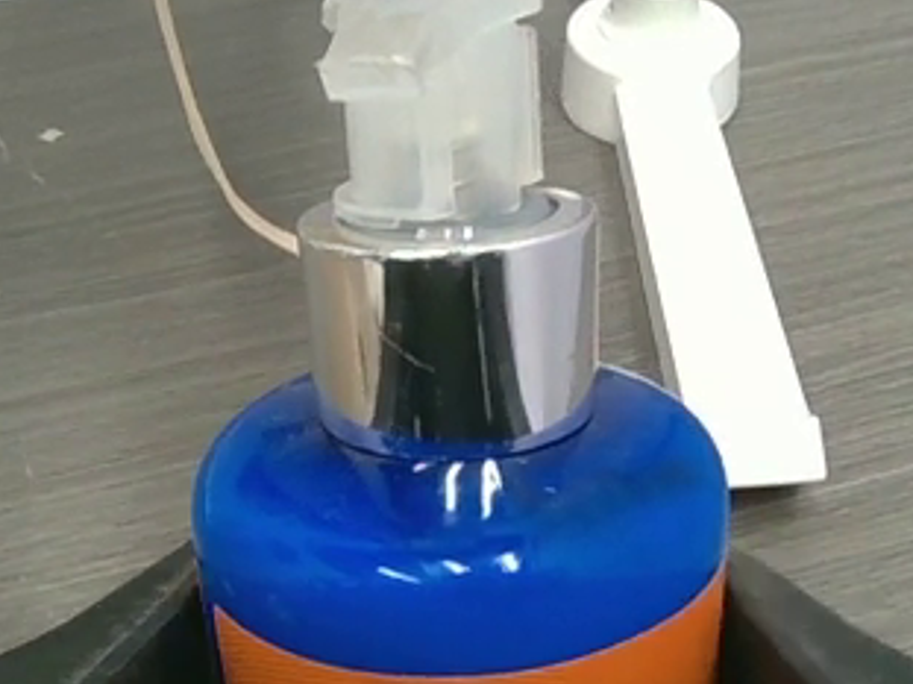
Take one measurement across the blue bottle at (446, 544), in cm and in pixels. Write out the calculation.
True size ≈ 4.9 cm
Opposite edges: (198, 544), (726, 544)
Apparent size = 726 - 198 = 528 px
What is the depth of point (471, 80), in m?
0.096
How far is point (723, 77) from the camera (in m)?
0.367
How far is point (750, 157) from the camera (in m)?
0.372
